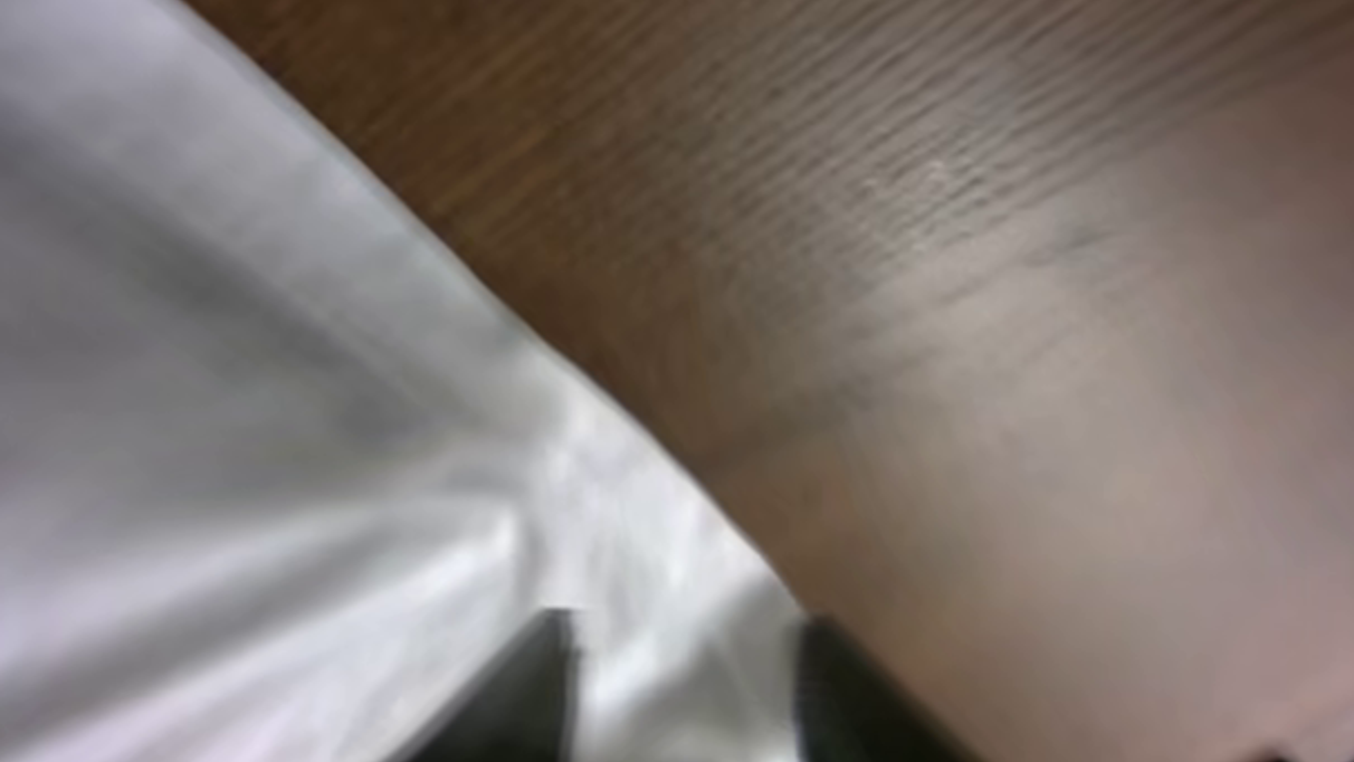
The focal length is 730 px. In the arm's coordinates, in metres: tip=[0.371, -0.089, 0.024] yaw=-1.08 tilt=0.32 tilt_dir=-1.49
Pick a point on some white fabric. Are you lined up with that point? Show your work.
White fabric: pixel (309, 474)
Going straight down, the gripper lands at: (624, 487)
Offset right in the picture: about -0.047 m
Offset up in the picture: about 0.012 m
Picture right, in the arm's axes = (cos(yaw), sin(yaw)) = (cos(-1.08), sin(-1.08)) = (0.471, -0.882)
Picture up, in the arm's axes = (-sin(yaw), cos(yaw)) = (0.882, 0.471)
Move = offset right * picture right + offset up * picture up = -0.047 * (0.471, -0.882) + 0.012 * (0.882, 0.471) = (-0.012, 0.047) m
Target = tip + move = (0.371, -0.089) + (-0.012, 0.047) = (0.359, -0.042) m
Length of the move = sqrt((-0.012)^2 + 0.047^2) = 0.049 m
Lined up (within 0.02 m)? 0.049 >= 0.02, so no
